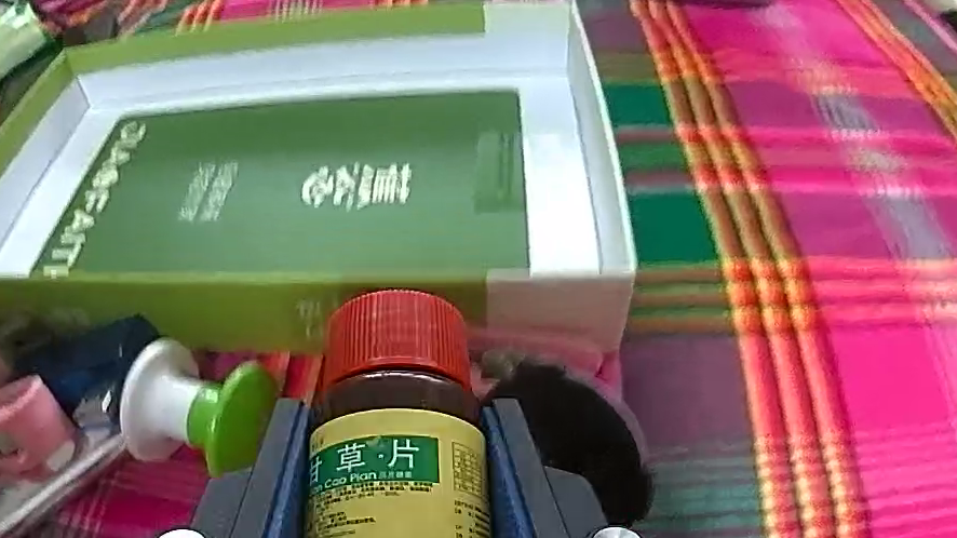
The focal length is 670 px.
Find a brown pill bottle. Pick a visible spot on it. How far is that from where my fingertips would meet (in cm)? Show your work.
Where the fingertips would meet: at (395, 434), depth ~ 12.9 cm
Brown pill bottle: at (396, 509), depth ~ 9.1 cm
Ahead = object depth - fingertip depth = 9.1 - 12.9 = -3.8 cm
Right of the fingertips ~ 0.0 cm
Down from the fingertips ~ 0.1 cm
Total distance = sqrt(ahead**2 + right**2 + down**2) = sqrt((-3.8)**2 + 0.0**2 + 0.1**2) = 3.8 cm
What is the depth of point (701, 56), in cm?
28.3
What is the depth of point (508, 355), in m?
0.169
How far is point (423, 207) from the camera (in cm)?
23.0
